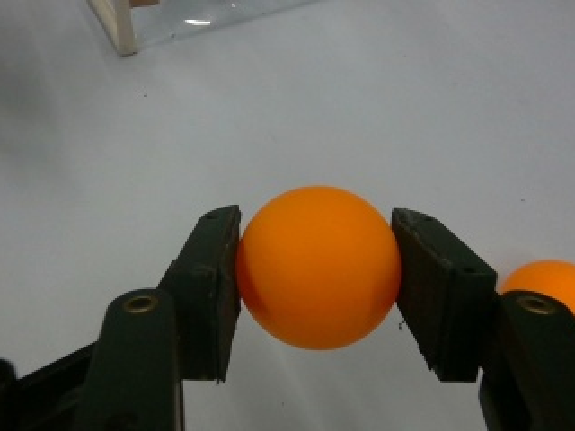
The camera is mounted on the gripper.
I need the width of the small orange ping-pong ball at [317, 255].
roughly 1.4 inches
